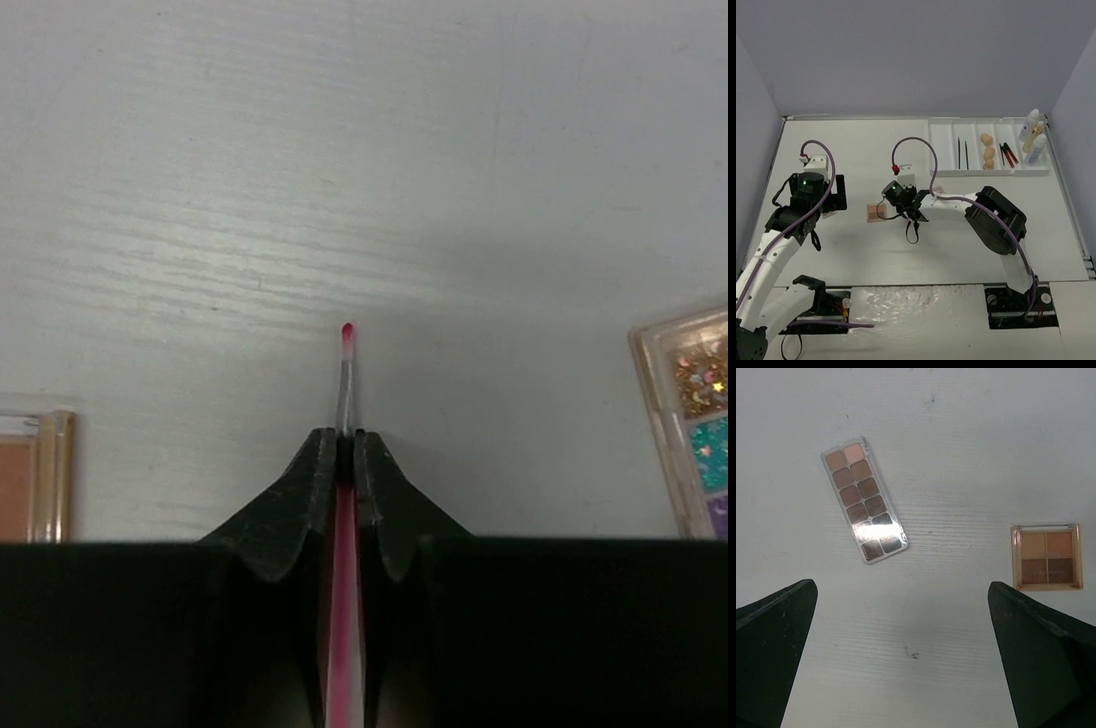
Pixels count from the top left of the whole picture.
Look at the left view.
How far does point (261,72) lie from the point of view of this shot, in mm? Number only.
146
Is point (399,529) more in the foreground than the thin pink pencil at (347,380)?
Yes
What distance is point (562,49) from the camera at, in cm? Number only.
14.8
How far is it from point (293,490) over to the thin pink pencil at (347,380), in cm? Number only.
5.0
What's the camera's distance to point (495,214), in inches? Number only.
5.9
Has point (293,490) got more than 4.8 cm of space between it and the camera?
Yes
